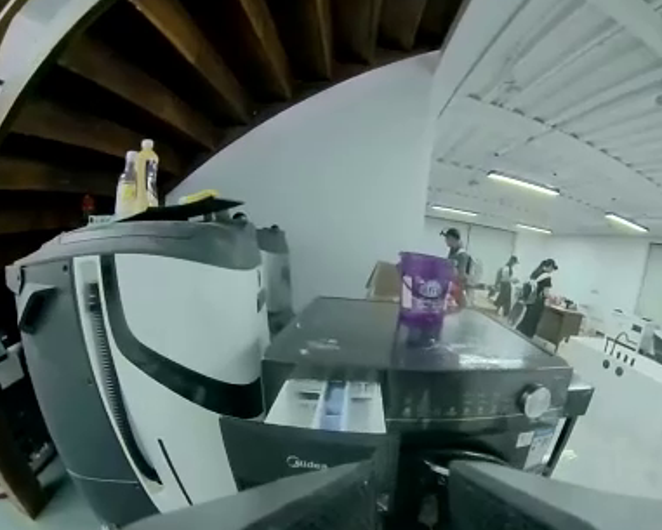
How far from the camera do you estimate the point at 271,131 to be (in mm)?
1866

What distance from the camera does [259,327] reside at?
0.811m

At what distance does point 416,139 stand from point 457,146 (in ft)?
7.125

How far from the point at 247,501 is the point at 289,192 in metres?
1.908

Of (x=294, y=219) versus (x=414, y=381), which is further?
(x=294, y=219)

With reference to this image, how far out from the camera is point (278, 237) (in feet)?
5.031

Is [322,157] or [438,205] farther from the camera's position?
[438,205]

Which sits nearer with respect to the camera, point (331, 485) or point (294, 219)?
point (331, 485)

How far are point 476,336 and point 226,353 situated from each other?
61.6 centimetres

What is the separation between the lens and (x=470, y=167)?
157.19 inches

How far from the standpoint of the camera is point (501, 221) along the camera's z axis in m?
5.446

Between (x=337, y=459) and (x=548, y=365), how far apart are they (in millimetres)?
430

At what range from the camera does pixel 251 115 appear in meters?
1.825

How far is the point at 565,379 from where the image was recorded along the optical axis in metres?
0.345

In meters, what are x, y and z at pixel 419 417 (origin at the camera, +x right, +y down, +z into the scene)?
(0.138, 0.254, 0.367)

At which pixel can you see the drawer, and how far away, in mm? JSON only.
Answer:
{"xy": [322, 402], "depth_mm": 385}

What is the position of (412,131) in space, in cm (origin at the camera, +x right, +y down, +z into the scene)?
(53.8, -100.5, 184.2)

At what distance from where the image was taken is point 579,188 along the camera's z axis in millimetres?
3070
